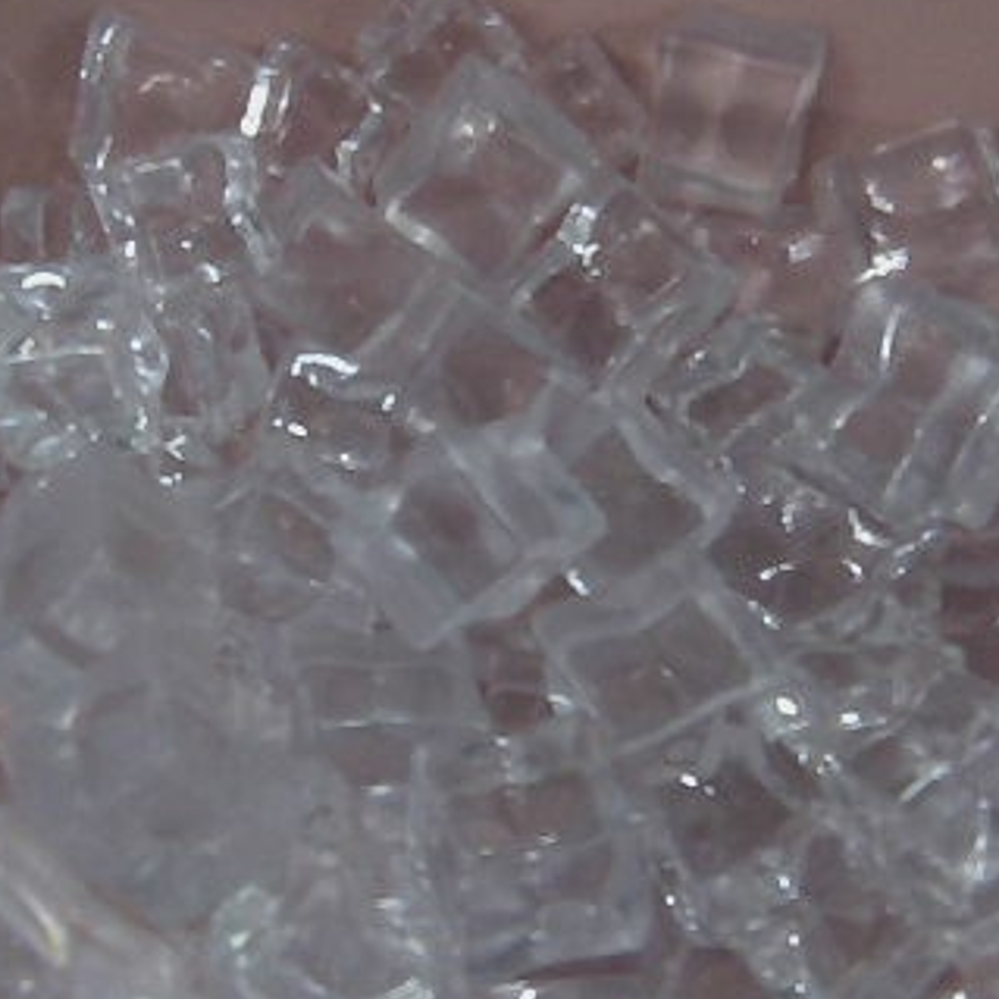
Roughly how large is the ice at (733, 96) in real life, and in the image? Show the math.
Actual span ≈ 2.7 cm
Edge pixels: (720, 209), (744, 16)
Span in the image = sqrt((744 - 720)^2 + (209 - 16)^2) = 194 px
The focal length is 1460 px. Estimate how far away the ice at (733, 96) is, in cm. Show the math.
Distance from the camera = focal length * actual span / span in the image = 1460 * 2.7 / 194 = 20.3 cm
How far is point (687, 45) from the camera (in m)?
0.208
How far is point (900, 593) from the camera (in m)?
0.180
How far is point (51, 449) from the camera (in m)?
0.168
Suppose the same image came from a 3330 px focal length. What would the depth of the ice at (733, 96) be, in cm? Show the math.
Distance from the camera = focal length * actual span / span in the image = 3330 * 2.7 / 194 = 46.3 cm
